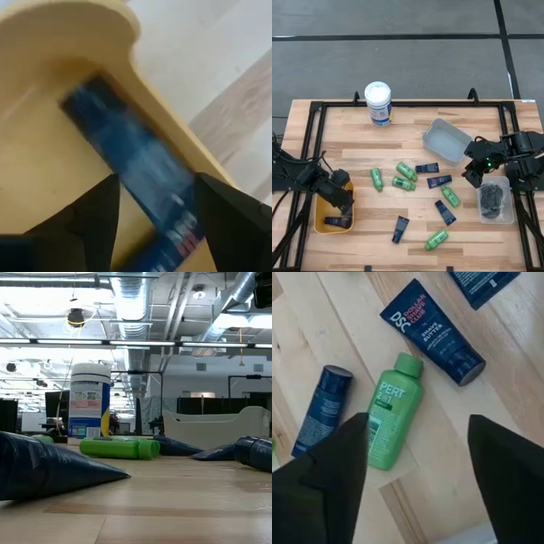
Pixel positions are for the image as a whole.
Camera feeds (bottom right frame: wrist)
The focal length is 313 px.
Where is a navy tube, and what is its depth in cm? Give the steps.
Position in the image: (432, 344)
Endpoints: (421, 352), (450, 322)
Apparent size = sqrt((450 - 421)^2 + (352 - 322)^2) = 42 px
Actual size: about 3.4 cm
Depth = focal length * actual size / apparent size = 313 * 3.4 / 42 = 25.3 cm
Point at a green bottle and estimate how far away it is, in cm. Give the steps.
Position in the image: (391, 412)
Endpoints: (370, 465), (413, 357)
Apparent size = sqrt((413 - 370)^2 + (465 - 357)^2) = 116 px
Actual size: about 9.6 cm
Depth = focal length * actual size / apparent size = 313 * 9.6 / 116 = 25.9 cm
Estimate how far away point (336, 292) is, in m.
0.314
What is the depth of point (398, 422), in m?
0.255
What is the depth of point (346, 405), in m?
0.299
